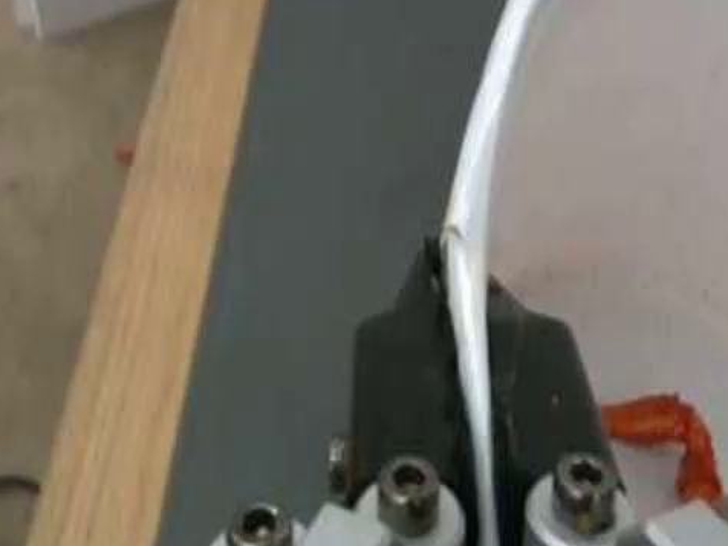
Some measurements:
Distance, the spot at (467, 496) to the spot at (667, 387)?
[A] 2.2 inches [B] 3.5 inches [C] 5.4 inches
C
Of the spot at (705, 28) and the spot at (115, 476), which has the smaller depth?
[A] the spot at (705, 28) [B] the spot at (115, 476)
A
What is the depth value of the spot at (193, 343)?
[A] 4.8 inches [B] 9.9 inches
B
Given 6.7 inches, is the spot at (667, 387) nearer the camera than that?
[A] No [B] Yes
A
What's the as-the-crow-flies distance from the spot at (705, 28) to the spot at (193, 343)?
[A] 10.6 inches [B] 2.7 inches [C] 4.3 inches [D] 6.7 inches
D
